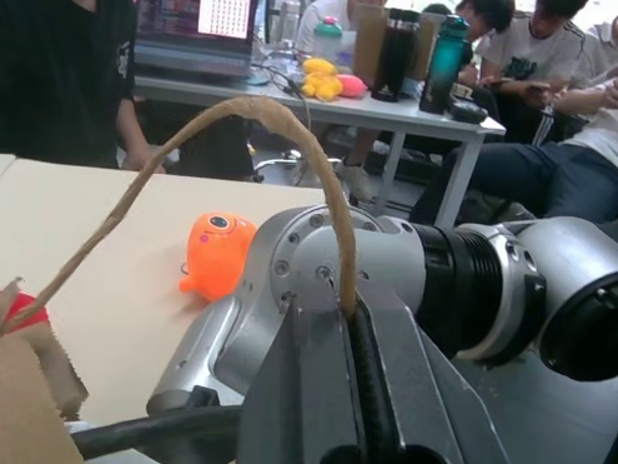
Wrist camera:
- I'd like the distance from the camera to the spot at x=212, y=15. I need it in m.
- 1.208 m
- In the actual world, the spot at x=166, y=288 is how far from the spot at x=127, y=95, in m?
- 0.658 m
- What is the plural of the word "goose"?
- Geese
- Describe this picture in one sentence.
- A gripper holds the twisted paper handle of a bag above a table, with a silver robot arm, a toy and several people in the room beyond.
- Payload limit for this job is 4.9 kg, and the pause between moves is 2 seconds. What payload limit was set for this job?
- 4.9 kg
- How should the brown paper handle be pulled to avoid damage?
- Gently and slowly, so it doesn't tear.
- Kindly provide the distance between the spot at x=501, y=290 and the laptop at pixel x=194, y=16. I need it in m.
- 1.175 m
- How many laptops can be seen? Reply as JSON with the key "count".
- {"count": 1}
